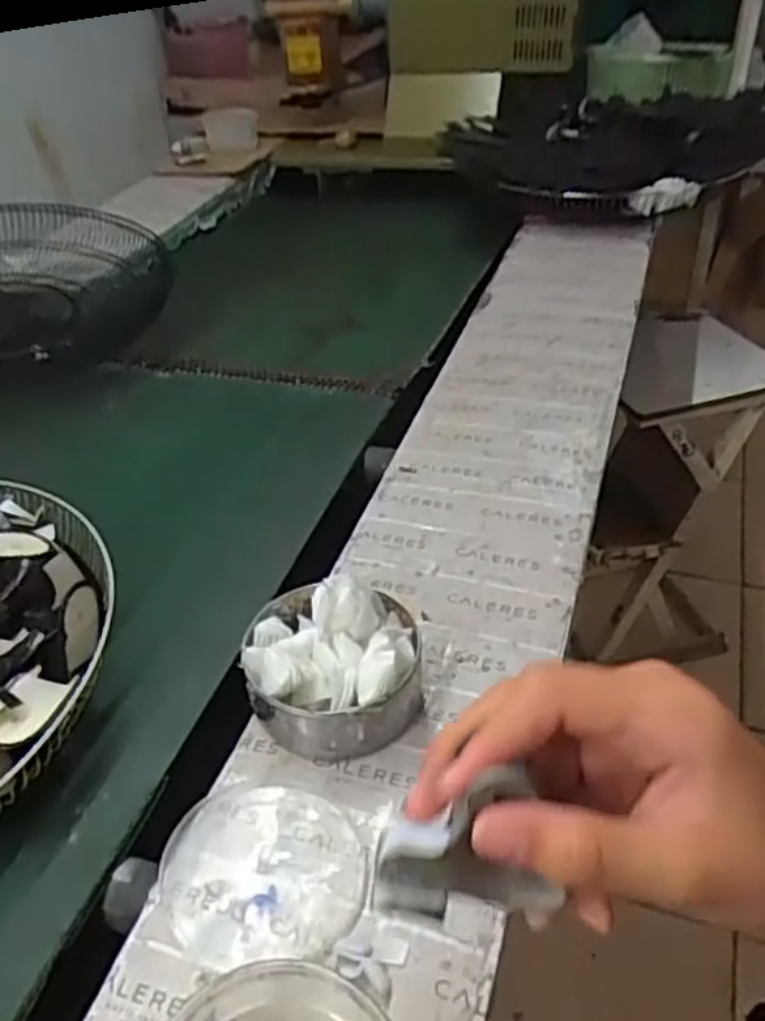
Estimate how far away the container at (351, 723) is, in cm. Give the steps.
Edge pixels: (242, 664), (420, 664)
Real size ≈ 12.0 cm
Size in pixels = 420 - 242 = 178 px
Focal length ≈ 830 px
Depth = focal length · real size / size in pixels = 830 · 12.0 / 178 = 56.0 cm
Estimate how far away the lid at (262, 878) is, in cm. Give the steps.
Edge pixels: (158, 877), (369, 877)
Real size ≈ 12.4 cm
Size in pixels = 369 - 158 = 211 px
Depth = focal length · real size / size in pixels = 830 · 12.4 / 211 = 48.8 cm
